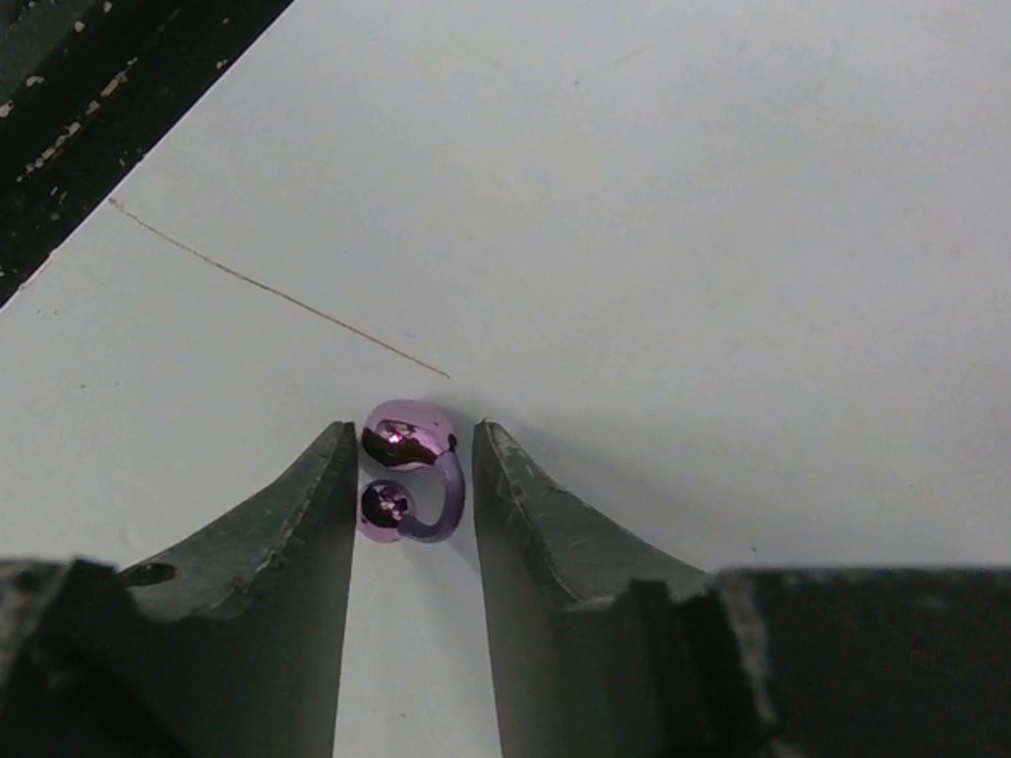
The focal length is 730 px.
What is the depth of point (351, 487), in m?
0.13
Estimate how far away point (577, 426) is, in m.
0.15
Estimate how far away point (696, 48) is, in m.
0.14
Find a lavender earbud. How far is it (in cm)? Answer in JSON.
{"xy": [407, 436], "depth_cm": 14.5}
